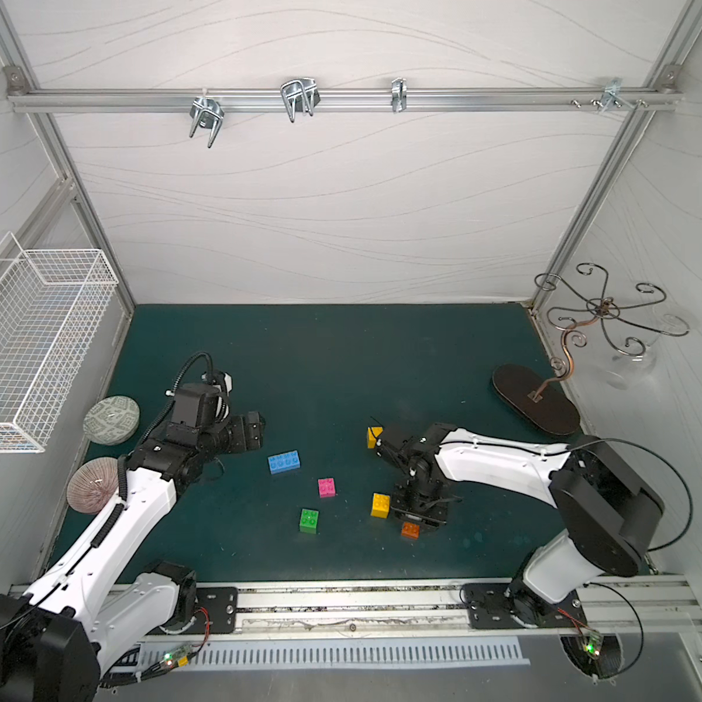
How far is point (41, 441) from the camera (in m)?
0.602
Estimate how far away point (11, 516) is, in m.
0.781
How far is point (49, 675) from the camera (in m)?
0.379
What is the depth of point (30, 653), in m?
0.423
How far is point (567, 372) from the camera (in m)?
0.905
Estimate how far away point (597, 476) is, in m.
0.516
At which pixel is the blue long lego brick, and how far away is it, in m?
(279, 463), 0.916 m
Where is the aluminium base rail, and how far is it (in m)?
(626, 607), 0.688 m
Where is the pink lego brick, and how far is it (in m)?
(327, 485), 0.881 m
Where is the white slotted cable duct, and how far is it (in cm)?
(147, 655), 71.0 cm
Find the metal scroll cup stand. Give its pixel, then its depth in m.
(577, 319), 0.814 m
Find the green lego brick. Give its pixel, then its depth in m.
(309, 518), 0.818 m
